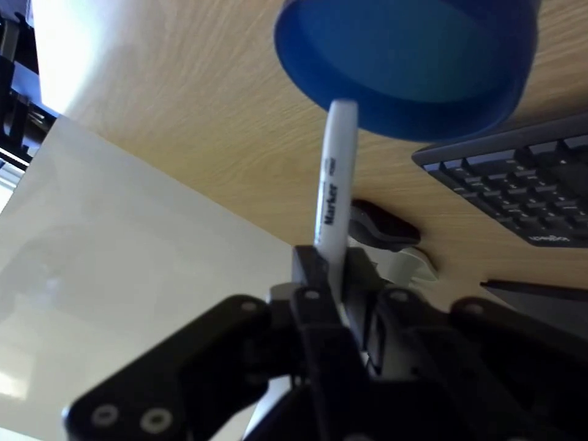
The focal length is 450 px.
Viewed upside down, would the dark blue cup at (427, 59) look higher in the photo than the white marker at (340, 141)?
no
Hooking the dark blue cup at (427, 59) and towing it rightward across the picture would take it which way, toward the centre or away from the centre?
away from the centre
